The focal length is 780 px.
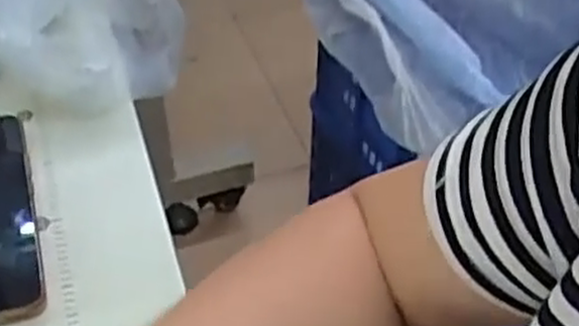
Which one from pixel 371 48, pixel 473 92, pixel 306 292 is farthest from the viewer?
pixel 371 48

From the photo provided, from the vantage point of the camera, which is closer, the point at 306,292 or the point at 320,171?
the point at 306,292

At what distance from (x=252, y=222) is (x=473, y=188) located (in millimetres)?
1169

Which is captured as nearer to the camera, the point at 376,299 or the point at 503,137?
the point at 503,137

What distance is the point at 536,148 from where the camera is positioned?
0.29 meters

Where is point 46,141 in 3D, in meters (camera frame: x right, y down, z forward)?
(-0.162, -0.014, 0.504)

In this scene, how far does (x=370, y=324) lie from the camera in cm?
36.0

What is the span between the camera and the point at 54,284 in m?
0.43

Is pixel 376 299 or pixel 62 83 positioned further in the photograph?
pixel 62 83

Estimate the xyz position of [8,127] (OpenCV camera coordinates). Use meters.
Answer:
(-0.193, -0.024, 0.514)

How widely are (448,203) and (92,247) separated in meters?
0.22

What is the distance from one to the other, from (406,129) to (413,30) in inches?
4.38

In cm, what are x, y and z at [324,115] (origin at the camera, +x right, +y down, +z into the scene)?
(5.4, -7.6, 127.1)

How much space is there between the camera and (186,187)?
134.9cm

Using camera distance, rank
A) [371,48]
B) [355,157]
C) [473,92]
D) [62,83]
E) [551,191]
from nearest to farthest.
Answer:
[551,191], [62,83], [473,92], [371,48], [355,157]

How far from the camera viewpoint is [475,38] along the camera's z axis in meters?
1.34

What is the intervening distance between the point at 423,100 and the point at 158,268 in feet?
1.59

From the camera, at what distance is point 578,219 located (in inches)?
10.29

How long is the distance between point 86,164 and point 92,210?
0.04 meters

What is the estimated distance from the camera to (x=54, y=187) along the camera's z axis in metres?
0.48

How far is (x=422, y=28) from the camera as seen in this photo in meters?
0.89

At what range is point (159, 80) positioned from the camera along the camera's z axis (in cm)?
61.2

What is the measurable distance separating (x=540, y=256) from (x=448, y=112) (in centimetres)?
56.7
